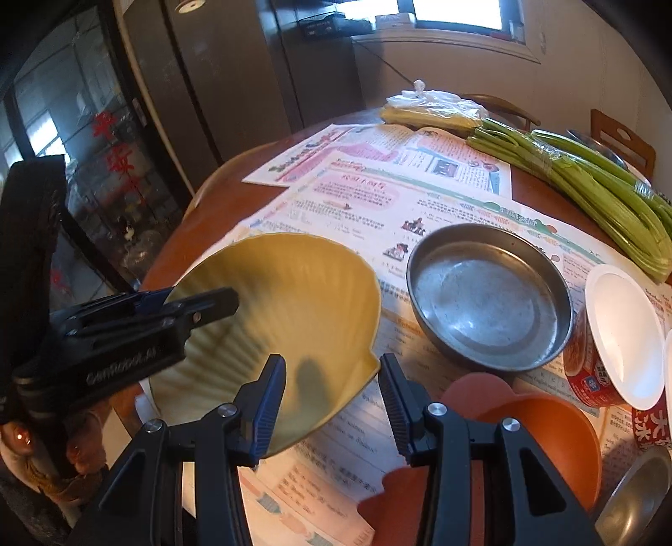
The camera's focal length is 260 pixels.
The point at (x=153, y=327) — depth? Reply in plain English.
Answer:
The camera sees the point at (x=153, y=327) at a depth of 0.081 m.
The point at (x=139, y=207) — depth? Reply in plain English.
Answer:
The camera sees the point at (x=139, y=207) at a depth of 1.203 m.
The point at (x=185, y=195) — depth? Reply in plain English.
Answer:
The camera sees the point at (x=185, y=195) at a depth of 1.415 m.
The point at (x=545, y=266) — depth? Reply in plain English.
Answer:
The camera sees the point at (x=545, y=266) at a depth of 0.164 m.
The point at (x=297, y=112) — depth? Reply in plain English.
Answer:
The camera sees the point at (x=297, y=112) at a depth of 0.744 m.
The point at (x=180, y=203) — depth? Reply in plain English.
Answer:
The camera sees the point at (x=180, y=203) at a depth of 1.496 m.
